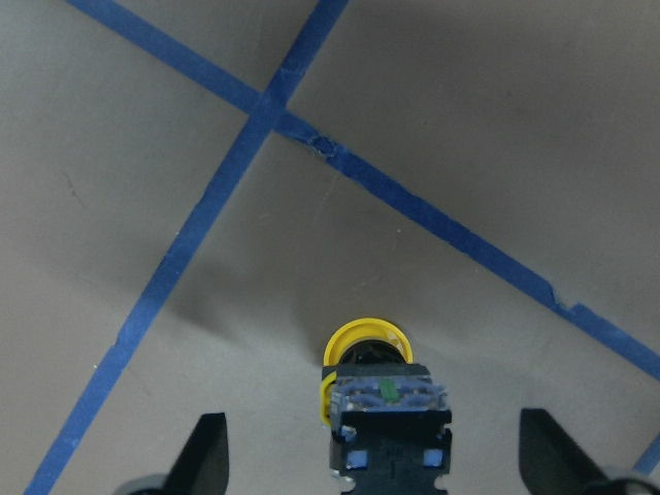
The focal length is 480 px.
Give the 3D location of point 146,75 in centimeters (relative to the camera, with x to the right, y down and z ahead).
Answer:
(-7.4, -6.9, 19.1)

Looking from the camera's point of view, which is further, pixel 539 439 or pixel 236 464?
pixel 236 464

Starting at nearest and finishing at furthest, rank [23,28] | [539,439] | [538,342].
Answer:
[539,439]
[23,28]
[538,342]

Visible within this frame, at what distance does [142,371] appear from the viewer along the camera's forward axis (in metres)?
0.209

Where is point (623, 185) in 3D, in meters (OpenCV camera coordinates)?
(0.126, -0.028, 0.207)

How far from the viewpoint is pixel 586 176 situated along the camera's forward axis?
0.674 feet

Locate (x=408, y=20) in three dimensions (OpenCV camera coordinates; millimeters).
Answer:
(31, -92, 192)

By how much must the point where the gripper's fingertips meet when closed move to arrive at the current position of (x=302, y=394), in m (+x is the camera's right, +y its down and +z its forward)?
(-0.026, 0.008, 0.054)

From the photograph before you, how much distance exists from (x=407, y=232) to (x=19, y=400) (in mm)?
185

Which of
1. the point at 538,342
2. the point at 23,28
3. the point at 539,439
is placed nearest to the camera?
the point at 539,439

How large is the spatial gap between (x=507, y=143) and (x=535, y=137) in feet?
0.040

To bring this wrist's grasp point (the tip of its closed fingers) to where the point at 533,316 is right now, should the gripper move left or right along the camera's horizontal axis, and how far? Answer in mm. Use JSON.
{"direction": "right", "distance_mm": 77}

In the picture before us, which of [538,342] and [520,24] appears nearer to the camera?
[520,24]

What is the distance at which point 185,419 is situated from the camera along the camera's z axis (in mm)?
213

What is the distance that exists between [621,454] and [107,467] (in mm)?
239

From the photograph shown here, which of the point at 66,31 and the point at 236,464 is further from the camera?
the point at 236,464

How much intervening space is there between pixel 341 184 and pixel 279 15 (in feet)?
0.232

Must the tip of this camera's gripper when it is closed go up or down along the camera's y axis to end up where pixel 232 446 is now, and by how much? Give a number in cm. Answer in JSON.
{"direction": "down", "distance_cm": 3.2}

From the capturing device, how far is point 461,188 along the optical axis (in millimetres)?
204

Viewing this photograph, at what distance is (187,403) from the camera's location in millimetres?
212

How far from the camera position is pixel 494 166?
0.203 m

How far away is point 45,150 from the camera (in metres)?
0.193

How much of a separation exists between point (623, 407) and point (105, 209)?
0.248 metres

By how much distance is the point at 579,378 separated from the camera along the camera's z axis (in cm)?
21.9

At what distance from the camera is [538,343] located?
21.6 cm

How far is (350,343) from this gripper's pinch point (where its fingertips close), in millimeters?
46

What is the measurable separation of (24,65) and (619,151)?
0.247 metres
